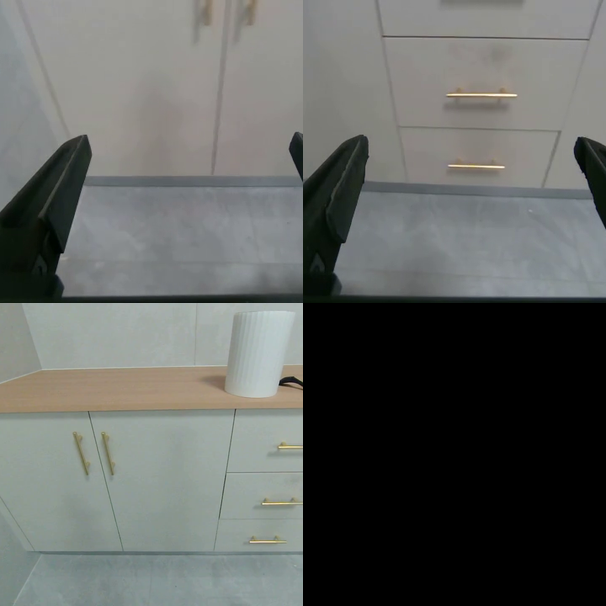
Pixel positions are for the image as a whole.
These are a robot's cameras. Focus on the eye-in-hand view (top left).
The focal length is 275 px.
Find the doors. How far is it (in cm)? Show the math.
Position in the image: (155, 76)
Edges: (54, 87), (217, 87)
Span in pixels = 217 - 54 = 163 px
Real span ≈ 39.7 cm
Distance from the camera = focal length × real span / span in pixels = 275 × 39.7 / 163 = 67.0 cm
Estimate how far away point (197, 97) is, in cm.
67.5
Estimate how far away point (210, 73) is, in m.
0.629
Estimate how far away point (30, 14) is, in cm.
55.8
